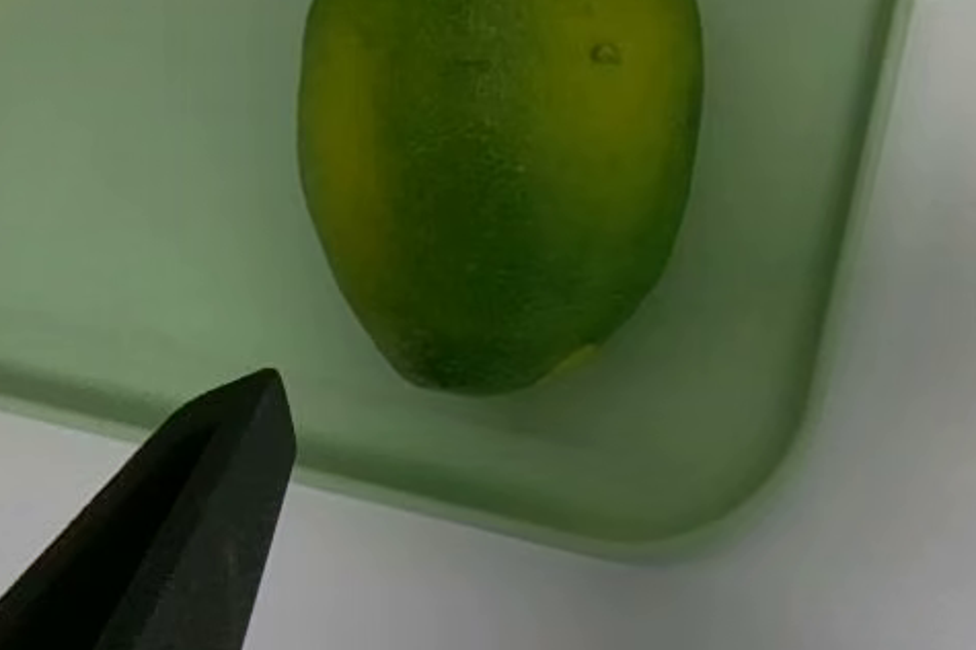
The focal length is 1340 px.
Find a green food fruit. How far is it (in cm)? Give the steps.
Pixel: (498, 31)
Edges: (298, 116), (697, 116)
Size in the image = 697 - 298 = 399 px
Real size ~ 5.8 cm
Distance = focal length * real size / size in the image = 1340 * 5.8 / 399 = 19.5 cm
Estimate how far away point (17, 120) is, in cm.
26.3
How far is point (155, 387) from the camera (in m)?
0.261
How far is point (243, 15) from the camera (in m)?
0.254
